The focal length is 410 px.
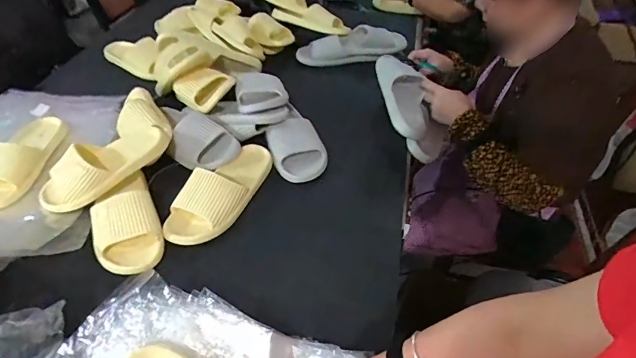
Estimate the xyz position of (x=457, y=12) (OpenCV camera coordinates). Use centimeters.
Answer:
(52.9, -63.3, 155.0)

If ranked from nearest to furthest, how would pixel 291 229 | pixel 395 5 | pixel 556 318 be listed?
pixel 556 318 < pixel 291 229 < pixel 395 5

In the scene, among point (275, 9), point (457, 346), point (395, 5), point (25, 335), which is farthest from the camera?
point (395, 5)

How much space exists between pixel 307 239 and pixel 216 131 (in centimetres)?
29.4

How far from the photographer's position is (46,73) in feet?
4.99

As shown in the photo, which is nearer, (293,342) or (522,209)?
(293,342)

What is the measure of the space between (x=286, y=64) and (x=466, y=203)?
66.8cm

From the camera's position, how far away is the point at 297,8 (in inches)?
49.50

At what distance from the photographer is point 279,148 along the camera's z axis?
0.85 metres

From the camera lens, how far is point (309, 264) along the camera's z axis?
85.3cm

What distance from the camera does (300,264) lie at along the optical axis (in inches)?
33.29

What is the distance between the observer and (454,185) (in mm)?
1086

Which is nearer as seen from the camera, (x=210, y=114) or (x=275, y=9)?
(x=210, y=114)

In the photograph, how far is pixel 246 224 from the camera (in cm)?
81.0

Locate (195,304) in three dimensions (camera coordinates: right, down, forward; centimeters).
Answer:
(-16.6, 16.9, 55.2)

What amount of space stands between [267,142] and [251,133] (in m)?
0.04

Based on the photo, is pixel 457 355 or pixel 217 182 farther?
pixel 217 182

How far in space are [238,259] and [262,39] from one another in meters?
0.73

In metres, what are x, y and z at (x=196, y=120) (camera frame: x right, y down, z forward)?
(-0.253, -0.122, 0.850)

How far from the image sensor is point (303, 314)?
2.686 feet

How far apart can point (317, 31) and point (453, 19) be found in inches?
26.11

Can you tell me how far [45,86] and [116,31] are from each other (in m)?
1.05

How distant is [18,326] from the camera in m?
0.54
